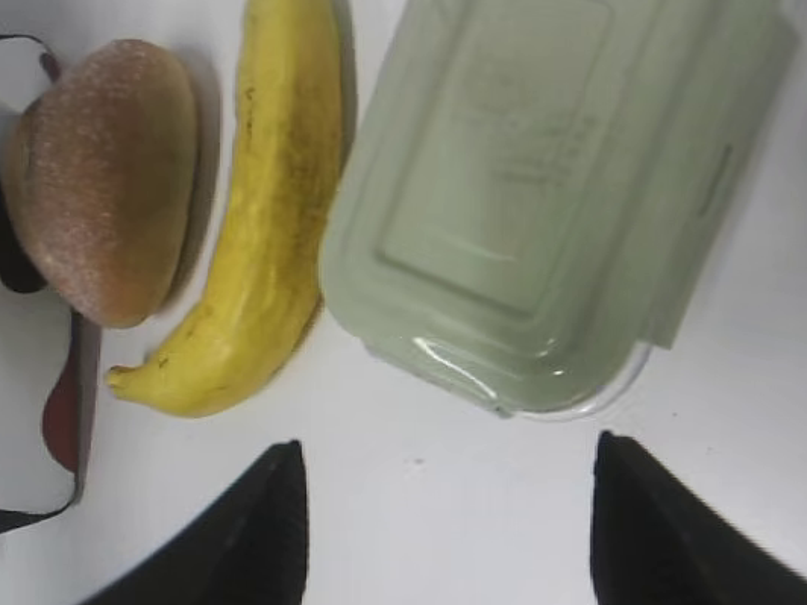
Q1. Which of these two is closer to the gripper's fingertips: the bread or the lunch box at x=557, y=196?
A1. lunch box

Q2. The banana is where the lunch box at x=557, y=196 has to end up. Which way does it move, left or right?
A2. left

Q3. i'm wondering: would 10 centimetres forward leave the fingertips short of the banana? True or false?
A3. true

